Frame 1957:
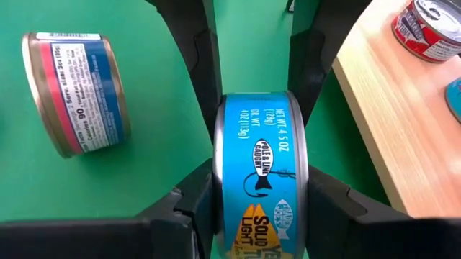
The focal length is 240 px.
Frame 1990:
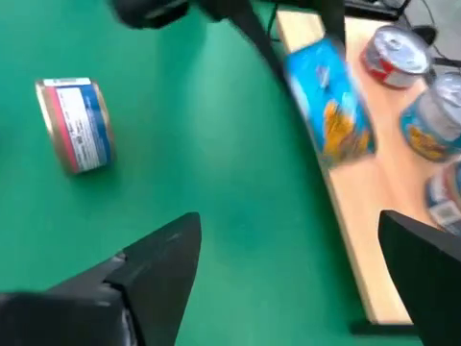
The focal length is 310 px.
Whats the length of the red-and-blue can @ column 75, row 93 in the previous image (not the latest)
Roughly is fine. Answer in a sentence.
The true length of the red-and-blue can @ column 75, row 93 in the previous image (not the latest), not its pixel size, is 76 millimetres.
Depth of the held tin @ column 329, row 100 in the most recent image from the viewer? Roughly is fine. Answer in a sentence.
From the look of it, the held tin @ column 329, row 100 in the most recent image is 171 millimetres from the camera.
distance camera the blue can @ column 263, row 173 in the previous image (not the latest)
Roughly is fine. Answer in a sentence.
Relative to the camera, the blue can @ column 263, row 173 in the previous image (not the latest) sits at a depth of 85 millimetres.
